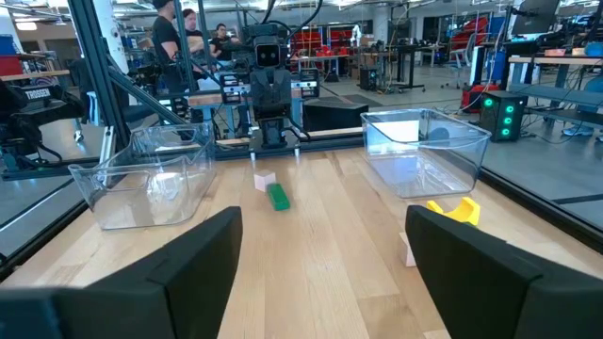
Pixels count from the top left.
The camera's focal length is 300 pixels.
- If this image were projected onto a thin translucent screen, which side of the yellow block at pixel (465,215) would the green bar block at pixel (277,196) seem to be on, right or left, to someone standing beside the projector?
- left
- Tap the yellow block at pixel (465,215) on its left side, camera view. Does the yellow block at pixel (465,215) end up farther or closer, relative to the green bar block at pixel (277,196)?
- farther
